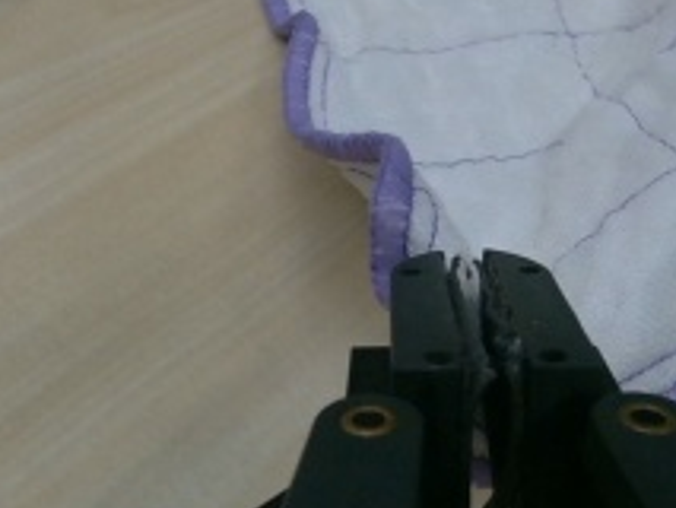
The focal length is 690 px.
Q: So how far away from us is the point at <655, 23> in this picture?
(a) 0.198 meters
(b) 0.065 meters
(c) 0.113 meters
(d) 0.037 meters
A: a
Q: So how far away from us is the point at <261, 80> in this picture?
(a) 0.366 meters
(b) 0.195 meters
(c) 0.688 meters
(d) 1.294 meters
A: b
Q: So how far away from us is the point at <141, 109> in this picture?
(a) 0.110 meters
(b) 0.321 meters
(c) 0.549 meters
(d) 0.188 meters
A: d
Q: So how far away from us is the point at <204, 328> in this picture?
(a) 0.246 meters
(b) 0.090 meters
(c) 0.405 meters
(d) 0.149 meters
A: d
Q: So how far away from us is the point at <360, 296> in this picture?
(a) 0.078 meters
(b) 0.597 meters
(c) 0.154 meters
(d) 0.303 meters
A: c
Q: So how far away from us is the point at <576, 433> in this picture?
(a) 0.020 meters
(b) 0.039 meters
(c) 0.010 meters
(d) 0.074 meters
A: d
